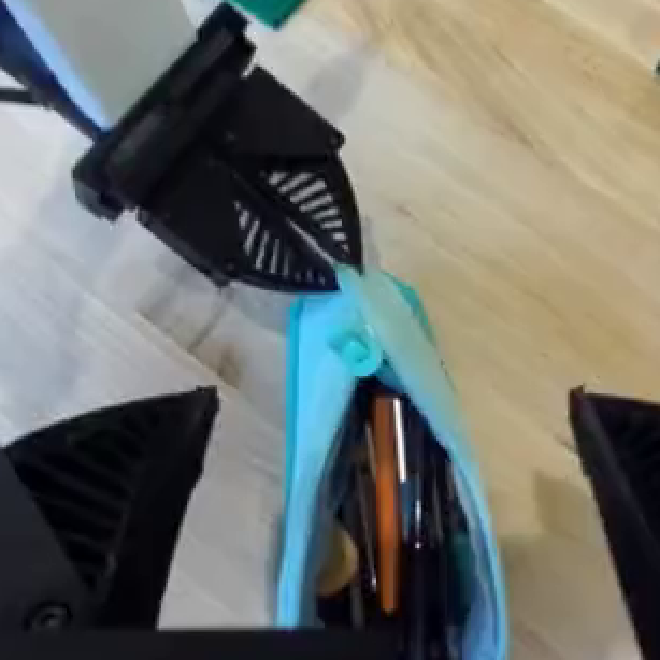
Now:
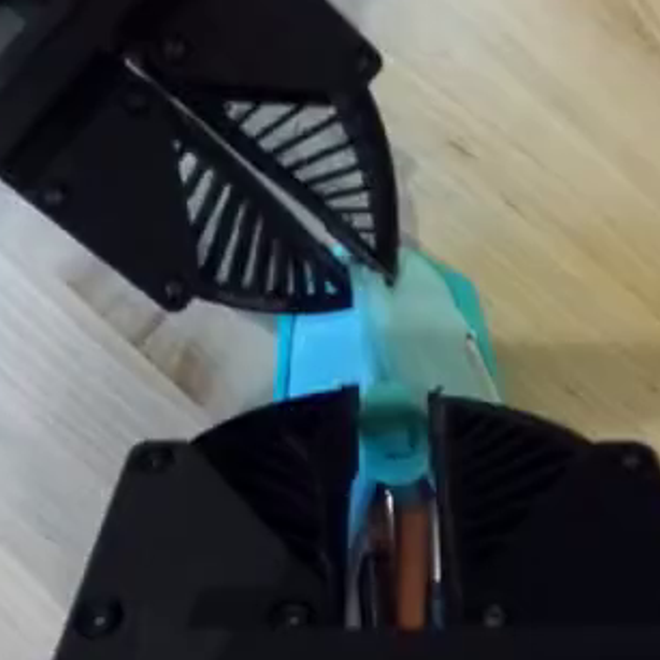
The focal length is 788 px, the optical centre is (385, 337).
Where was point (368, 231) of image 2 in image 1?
[343, 242]
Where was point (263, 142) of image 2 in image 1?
[280, 189]
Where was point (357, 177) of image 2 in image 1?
[334, 209]
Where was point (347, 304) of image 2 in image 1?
[334, 287]
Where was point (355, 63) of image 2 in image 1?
[329, 140]
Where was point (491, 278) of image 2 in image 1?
[429, 290]
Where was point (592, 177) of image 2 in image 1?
[490, 222]
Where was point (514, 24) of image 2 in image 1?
[431, 131]
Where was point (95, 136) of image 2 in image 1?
[190, 178]
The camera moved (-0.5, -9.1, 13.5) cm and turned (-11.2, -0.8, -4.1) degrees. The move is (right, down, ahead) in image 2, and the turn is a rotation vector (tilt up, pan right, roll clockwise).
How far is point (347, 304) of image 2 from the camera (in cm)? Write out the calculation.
Match in image 1: (334, 287)
Lens distortion: small
With the camera's turn undone = (334, 287) rotated by (11.2, 0.8, 4.1) degrees = (353, 125)
Disparity in y = 125 - 304 = -179 px
Pixels from centre = 125 - 337 = -212 px
Depth = (focal length * move down - pixels from centre * move ahead) / disparity = (788 * (-9.1) - (-212) * 13.5) / (-179) = (-7170.8 - (-2862)) / (-179) = -4308.8 / (-179) = 24.1 cm
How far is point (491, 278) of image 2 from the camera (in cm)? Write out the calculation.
Match in image 1: (429, 290)
Lens distortion: small
With the camera's turn undone = (429, 290) rotated by (11.2, 0.8, 4.1) degrees = (451, 135)
Disparity in y = 135 - 278 = -143 px
Pixels from centre = 135 - 337 = -202 px
Depth = (focal length * move down - pixels from centre * move ahead) / disparity = (788 * (-9.1) - (-202) * 13.5) / (-143) = (-7170.8 - (-2727)) / (-143) = -4443.8 / (-143) = 31.1 cm
